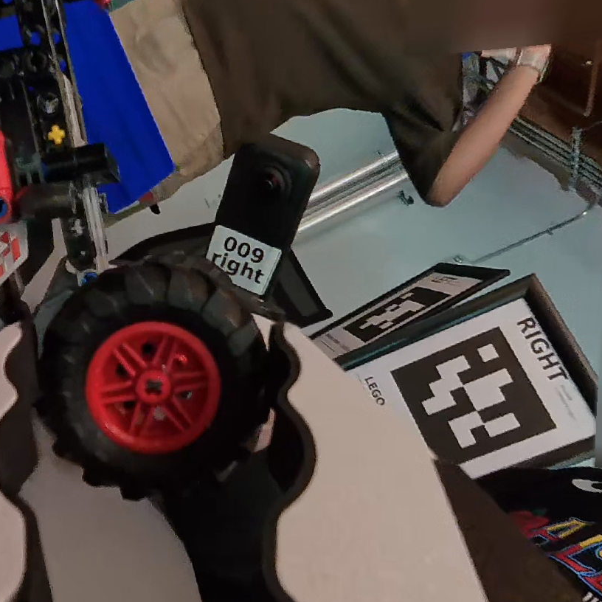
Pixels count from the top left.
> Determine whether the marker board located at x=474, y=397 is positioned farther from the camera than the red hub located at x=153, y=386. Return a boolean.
True
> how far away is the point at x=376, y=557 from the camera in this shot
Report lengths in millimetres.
Around 77 millimetres.
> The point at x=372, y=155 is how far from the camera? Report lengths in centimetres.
Around 447.9 centimetres.
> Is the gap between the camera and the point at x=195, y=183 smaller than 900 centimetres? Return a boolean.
True
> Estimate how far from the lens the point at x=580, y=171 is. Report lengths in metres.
Around 3.872 metres.
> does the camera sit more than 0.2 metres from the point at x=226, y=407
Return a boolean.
False
